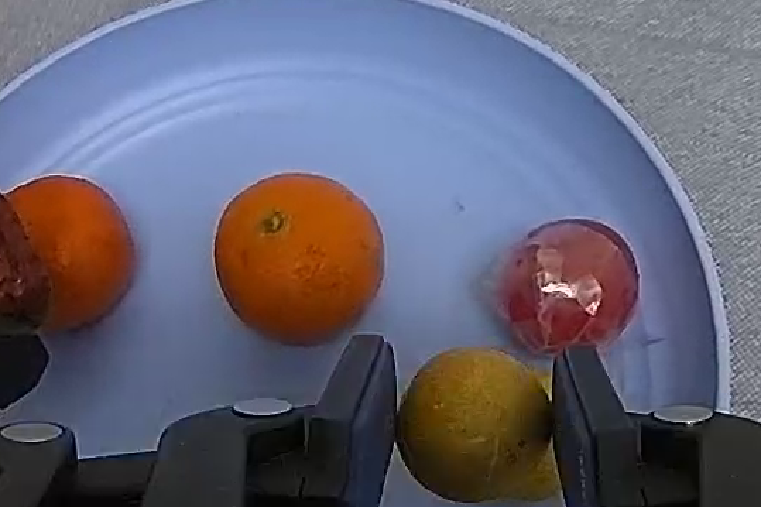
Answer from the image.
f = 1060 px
Operator: From the viewpoint of someone looking back toward the camera, is the small yellow fruit at <472, 411> left of the orange fruit at <300, 240>?
Robot: yes
Operator: In a mirror-image copy of the picture, is the small yellow fruit at <472, 411> farther right than the orange fruit at <300, 240>?
Robot: no
Operator: Suppose a radar at the camera lens pinged once. Would the echo off the orange fruit at <300, 240> arrive before the echo off the small yellow fruit at <472, 411>?
Robot: no
